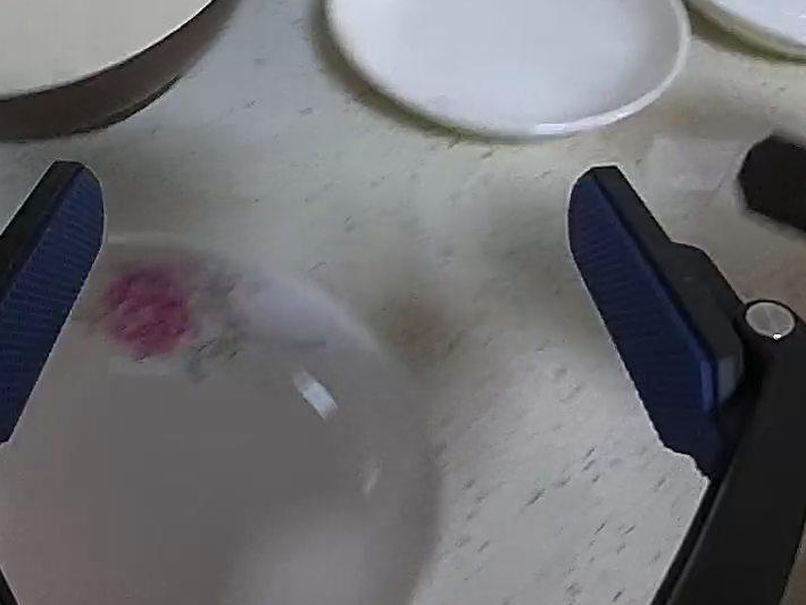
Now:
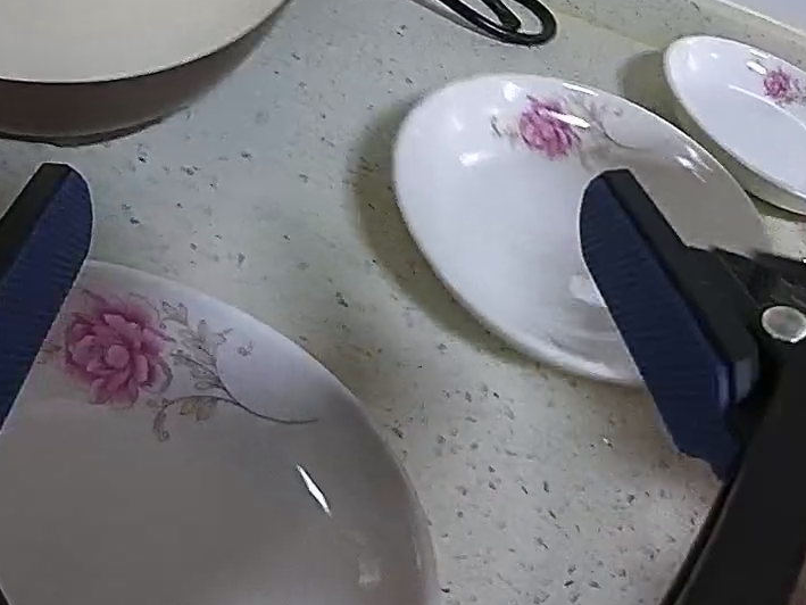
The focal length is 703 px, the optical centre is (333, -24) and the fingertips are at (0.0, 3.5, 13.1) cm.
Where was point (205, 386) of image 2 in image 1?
[228, 327]
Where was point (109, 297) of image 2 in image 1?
[134, 264]
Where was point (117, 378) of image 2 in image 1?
[154, 333]
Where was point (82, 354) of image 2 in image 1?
[121, 317]
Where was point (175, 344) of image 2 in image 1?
[197, 294]
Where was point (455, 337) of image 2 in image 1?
[461, 238]
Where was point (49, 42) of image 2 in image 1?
[40, 53]
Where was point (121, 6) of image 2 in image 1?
[94, 4]
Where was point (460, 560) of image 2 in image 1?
[482, 451]
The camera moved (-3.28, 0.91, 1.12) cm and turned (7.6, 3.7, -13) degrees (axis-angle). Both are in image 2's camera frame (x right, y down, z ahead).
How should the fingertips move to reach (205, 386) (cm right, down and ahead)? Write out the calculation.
Match in image 1: (228, 327)
Lens distortion: large, but it has little effect on this depth
Corrected for the turn = (228, 327) rotated by (-7.6, -3.7, 13) degrees = (76, 416)
Shift in x = 76 - 205 = -129 px
Pixels from centre = 76 - 333 = -257 px
Depth = (focal length × move right - pixels from centre × move ahead) / shift = (703 × (-3.28) - (-257) × 1.12) / (-129) = (-2305.84 - (-287.84)) / (-129) = -2018 / (-129) = 15.6 cm
Right of the camera ≈ -3.3 cm
Down from the camera ≈ 10.5 cm
From the fingertips = (right, down, depth) - fingertips = (-3.3, 10.5, 15.6) - (0.0, 3.5, 13.1) = (-3.3, 7.0, 2.5) cm
Between the fingers? no
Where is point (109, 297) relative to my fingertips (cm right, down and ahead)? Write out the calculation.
Match in image 1: (134, 264)
Lens distortion: large, but it has little effect on this depth
Corrected for the turn = (134, 264) rotated by (-7.6, -3.7, 13) degrees = (-7, 324)
Shift in x = -7 - 109 = -116 px
Pixels from centre = -7 - 333 = -340 px
Depth = (focal length × move right - pixels from centre × move ahead) / shift = (703 × (-3.28) - (-340) × 1.12) / (-116) = (-2305.84 - (-380.8)) / (-116) = -1925.04 / (-116) = 16.6 cm
Right of the camera ≈ -6.0 cm
Down from the camera ≈ 8.5 cm
From the fingertips = (right, down, depth) - fingertips = (-6.0, 8.5, 16.6) - (0.0, 3.5, 13.1) = (-6.0, 5.0, 3.5) cm
Between the fingers? no
